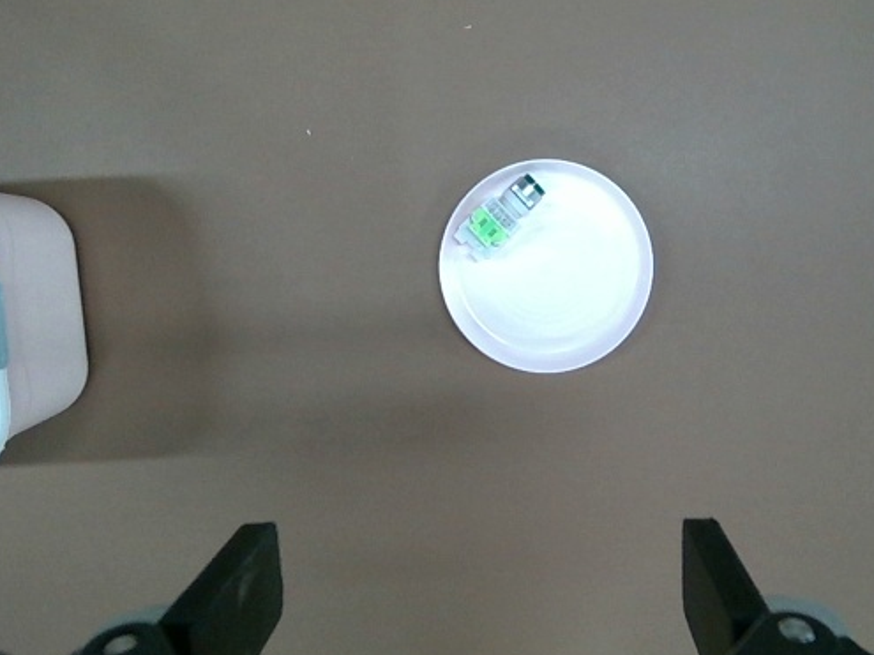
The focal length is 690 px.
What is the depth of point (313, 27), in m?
0.596
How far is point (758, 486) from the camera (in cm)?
62.0
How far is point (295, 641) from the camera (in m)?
0.641
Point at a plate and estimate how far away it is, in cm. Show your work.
Pixel: (560, 295)
Opposite edges: (440, 265), (652, 265)
Size in pixels = 652 - 440 = 212 px
Physical size ≈ 18.5 cm
Distance = focal length * physical size / size in pixels = 690 * 18.5 / 212 = 60.2 cm
